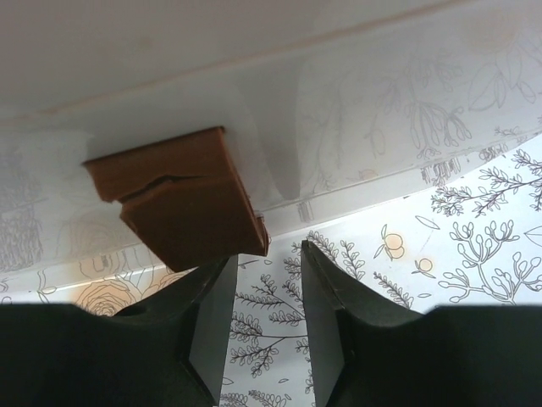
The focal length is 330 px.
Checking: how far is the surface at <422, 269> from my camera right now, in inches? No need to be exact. 7 inches
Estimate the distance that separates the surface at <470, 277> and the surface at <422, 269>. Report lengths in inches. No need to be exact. 1 inch
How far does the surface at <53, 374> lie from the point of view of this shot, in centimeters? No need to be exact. 3 centimeters
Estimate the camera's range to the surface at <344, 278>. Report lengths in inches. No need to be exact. 4 inches
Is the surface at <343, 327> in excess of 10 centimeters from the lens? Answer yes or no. no
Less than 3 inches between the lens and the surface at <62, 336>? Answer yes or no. yes
